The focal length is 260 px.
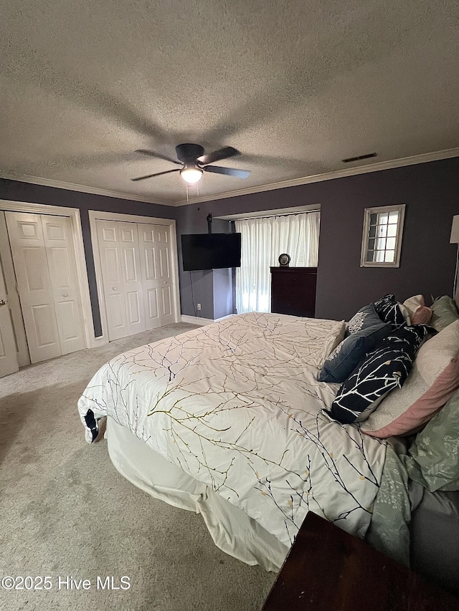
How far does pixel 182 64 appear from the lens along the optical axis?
143cm

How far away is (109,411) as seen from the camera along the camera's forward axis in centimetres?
176

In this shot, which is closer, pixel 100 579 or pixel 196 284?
pixel 100 579

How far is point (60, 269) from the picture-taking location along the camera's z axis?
3.74 metres

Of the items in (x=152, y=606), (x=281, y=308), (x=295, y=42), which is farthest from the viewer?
(x=281, y=308)

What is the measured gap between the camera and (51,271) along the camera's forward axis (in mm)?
3652

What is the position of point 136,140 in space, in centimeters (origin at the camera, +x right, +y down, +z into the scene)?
(-83, -148, 229)

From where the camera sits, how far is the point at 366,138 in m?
2.37

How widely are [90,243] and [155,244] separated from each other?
1.21 m

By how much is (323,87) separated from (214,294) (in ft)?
12.2

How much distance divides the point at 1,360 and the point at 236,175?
138 inches

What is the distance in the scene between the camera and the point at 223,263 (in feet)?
15.3

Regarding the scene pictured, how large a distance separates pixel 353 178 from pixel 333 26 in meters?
2.34

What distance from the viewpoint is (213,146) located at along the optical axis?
2.48 m

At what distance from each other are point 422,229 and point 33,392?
469 centimetres

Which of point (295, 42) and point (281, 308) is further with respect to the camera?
point (281, 308)

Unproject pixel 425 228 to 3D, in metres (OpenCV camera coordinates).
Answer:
(2.23, -0.87, 2.91)

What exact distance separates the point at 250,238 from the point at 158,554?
15.3 ft

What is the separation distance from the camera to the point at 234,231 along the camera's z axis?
5242 mm

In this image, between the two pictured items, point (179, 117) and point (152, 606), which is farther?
point (179, 117)

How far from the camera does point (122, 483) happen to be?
5.45ft

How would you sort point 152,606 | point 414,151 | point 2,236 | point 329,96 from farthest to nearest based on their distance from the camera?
point 2,236 > point 414,151 > point 329,96 > point 152,606

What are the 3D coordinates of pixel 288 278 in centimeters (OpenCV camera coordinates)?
(97, -44, 421)
